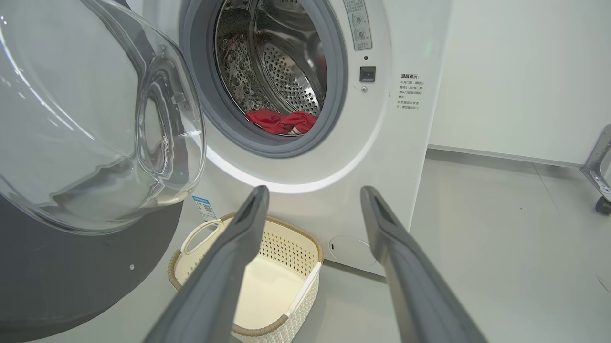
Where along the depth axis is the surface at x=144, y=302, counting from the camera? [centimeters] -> I'd say 52.4cm.
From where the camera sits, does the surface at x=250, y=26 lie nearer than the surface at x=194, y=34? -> no
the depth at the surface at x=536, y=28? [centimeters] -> Maybe 58.0cm.
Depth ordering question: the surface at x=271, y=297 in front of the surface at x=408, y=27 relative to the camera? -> no
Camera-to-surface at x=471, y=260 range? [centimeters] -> Depth: 55.2cm.
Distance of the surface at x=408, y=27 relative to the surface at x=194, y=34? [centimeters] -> I'd say 34.2cm.
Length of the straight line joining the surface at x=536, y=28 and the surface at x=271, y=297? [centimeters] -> Roughly 94.1cm.
